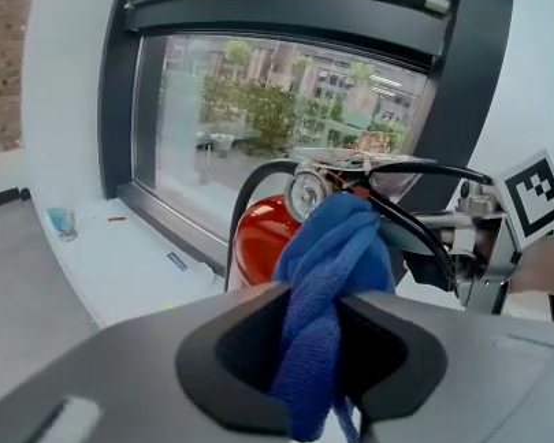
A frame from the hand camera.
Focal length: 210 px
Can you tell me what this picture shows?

A gripper holds a bunched-up blue cloth in front of a window, with a shiny red rounded object, a metal mechanism and a black-and-white marker behind it, and a white ledge with a few small items to the left.

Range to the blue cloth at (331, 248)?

4 inches

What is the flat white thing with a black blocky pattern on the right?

It's a printed square marker, the kind cameras use for tracking.

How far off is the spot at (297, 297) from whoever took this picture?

4 inches

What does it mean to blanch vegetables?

Boil briefly, then chill in ice water.

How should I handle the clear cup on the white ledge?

Grip it gently around its sides so that it doesn't get crushed or knocked over.

